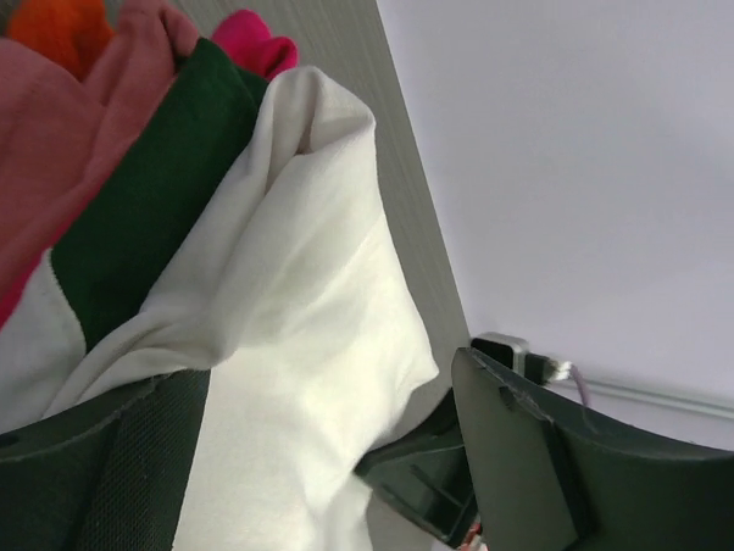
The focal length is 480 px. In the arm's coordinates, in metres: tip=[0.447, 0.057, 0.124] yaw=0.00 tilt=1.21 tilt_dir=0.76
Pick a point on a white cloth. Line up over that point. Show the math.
White cloth: at (283, 293)
Spot straight below the gripper: (254, 341)
Error right in the image ≈ 0.002 m
Error up in the image ≈ 0.017 m
Image right, in the arm's axes = (cos(yaw), sin(yaw)) = (cos(0.00), sin(0.00)) = (1.000, 0.000)
Image up, in the arm's axes = (-sin(yaw), cos(yaw)) = (0.000, 1.000)
Move = error right · image right + error up · image up = 0.002 · (1.000, 0.000) + 0.017 · (0.000, 1.000) = (0.002, 0.017) m
Goal = tip + move = (0.447, 0.057) + (0.002, 0.017) = (0.449, 0.074) m
Distance to move = √(0.002² + 0.017²) = 0.017 m
Already lined up (within 0.02 m)? 0.017 < 0.02, so yes
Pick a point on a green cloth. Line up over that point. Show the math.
Green cloth: at (210, 110)
Spot straight below the gripper: (254, 341)
Error right in the image ≈ -0.017 m
Error up in the image ≈ 0.072 m
Image right, in the arm's axes = (cos(yaw), sin(yaw)) = (cos(0.00), sin(0.00)) = (1.000, 0.000)
Image up, in the arm's axes = (-sin(yaw), cos(yaw)) = (0.000, 1.000)
Move = error right · image right + error up · image up = -0.017 · (1.000, 0.000) + 0.072 · (0.000, 1.000) = (-0.017, 0.072) m
Goal = tip + move = (0.447, 0.057) + (-0.017, 0.072) = (0.430, 0.129) m
Distance to move = √((-0.017)² + 0.072²) = 0.074 m
Already lined up (within 0.02 m)? 0.074 ≥ 0.02, so no
